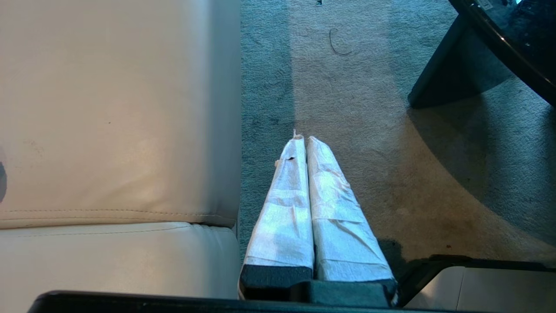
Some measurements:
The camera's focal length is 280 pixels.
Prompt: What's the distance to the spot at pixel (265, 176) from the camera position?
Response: ~679 mm

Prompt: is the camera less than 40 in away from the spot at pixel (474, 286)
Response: Yes

